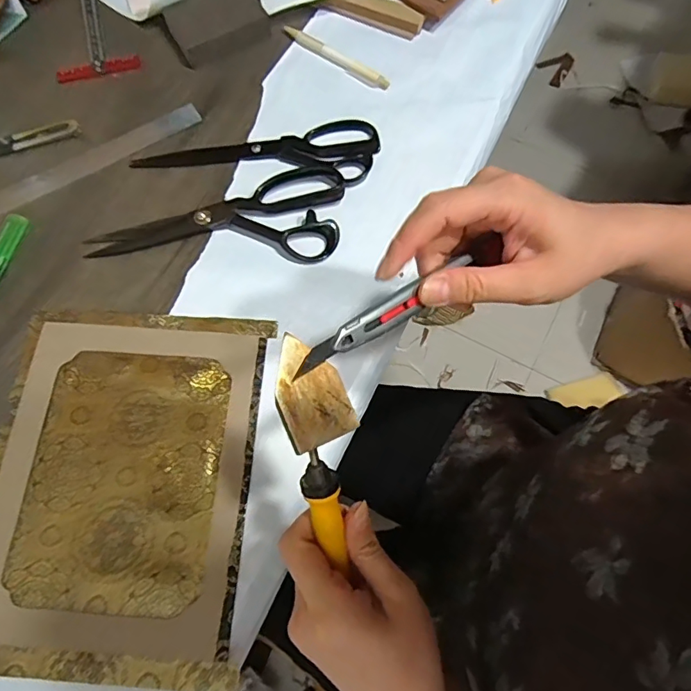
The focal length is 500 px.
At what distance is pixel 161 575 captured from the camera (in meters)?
0.381

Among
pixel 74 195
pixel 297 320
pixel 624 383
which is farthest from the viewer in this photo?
pixel 624 383

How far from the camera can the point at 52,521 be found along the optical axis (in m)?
0.394

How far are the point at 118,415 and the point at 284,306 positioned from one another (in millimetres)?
168

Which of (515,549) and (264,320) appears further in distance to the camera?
(264,320)

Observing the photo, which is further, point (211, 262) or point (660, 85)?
point (660, 85)

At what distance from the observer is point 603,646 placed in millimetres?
228

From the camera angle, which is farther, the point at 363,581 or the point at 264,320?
the point at 264,320

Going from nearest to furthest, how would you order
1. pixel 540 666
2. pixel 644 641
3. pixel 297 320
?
1. pixel 644 641
2. pixel 540 666
3. pixel 297 320

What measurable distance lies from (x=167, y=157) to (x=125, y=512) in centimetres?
34.2

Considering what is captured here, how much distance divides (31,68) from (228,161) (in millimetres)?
256

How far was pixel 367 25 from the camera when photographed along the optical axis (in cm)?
55.7

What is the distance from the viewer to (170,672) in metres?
0.362

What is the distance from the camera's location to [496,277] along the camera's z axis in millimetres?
264

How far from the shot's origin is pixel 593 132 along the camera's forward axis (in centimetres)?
140.2

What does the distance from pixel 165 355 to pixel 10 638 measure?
0.771ft

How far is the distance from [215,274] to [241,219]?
59mm

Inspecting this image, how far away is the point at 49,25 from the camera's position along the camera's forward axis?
56.6 cm

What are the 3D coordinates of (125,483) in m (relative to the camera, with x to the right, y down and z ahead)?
(-0.177, 0.111, 0.402)

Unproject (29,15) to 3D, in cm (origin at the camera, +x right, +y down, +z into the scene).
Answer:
(-36.3, -38.0, 57.4)

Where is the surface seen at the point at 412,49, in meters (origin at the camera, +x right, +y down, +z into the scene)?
(0.073, -0.321, 0.543)

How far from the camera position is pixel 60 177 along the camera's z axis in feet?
1.627

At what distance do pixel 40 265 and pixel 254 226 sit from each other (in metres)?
0.205
